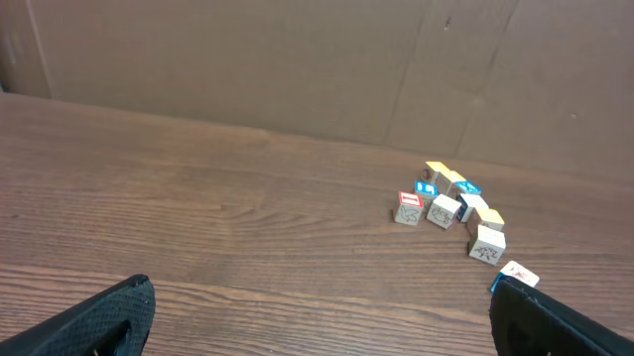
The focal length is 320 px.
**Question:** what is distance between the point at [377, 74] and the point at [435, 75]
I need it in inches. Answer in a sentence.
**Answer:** A straight line from the point at [377, 74] to the point at [435, 75] would be 4.0 in long.

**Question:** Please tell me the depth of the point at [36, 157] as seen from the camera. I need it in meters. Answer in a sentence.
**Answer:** The camera is separated from the point at [36, 157] by 0.418 m.

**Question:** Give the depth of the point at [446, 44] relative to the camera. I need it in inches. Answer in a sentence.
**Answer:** The point at [446, 44] is at a depth of 21.4 in.

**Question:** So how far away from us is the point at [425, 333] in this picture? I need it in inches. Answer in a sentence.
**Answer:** The range from the camera to the point at [425, 333] is 11.0 in.

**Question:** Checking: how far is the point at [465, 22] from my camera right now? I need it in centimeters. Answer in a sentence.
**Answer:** The depth of the point at [465, 22] is 52.6 cm.

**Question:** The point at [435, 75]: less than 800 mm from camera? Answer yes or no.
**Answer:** Yes

